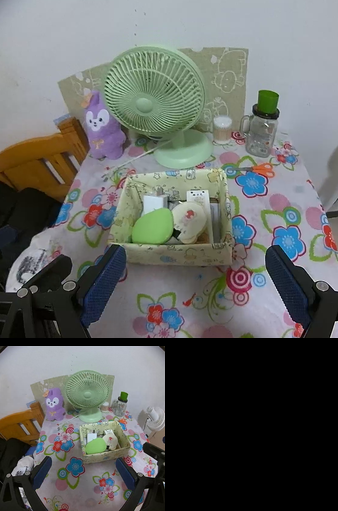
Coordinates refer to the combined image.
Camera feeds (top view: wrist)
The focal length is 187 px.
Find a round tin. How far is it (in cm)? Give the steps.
Location: (189, 219)
Opposite edges: (174, 225), (206, 219)
Size in pixels = sqrt((206 - 174)^2 + (225 - 219)^2) = 33 px
Actual size ≈ 5.8 cm
Depth = focal length * actual size / size in pixels = 187 * 5.8 / 33 = 32.9 cm
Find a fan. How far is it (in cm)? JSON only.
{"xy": [154, 95], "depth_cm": 29.1}
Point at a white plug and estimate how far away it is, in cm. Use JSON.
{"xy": [153, 204], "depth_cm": 36.7}
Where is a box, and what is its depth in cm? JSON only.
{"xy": [177, 255], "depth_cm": 28.1}
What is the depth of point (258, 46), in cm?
37.0
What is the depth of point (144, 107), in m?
0.316
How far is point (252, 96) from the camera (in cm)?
50.2
